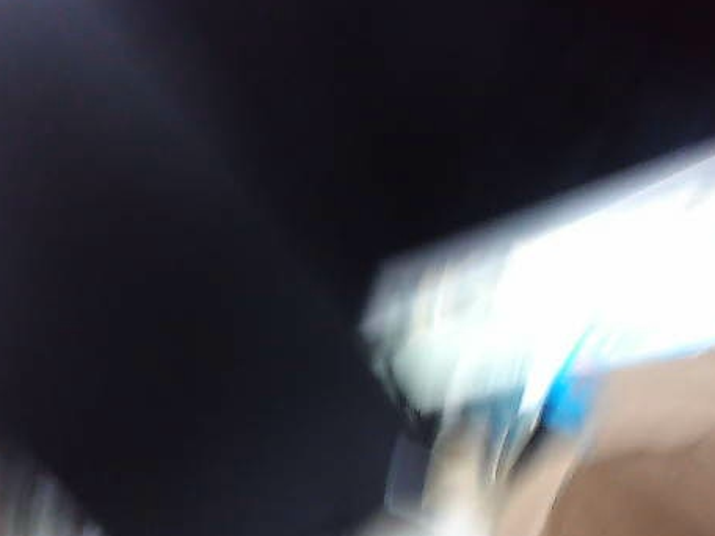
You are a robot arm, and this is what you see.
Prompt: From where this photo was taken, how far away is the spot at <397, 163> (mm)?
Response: 500 mm.

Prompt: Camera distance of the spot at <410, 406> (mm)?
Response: 632 mm.

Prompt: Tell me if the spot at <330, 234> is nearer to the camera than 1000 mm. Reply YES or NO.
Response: YES.

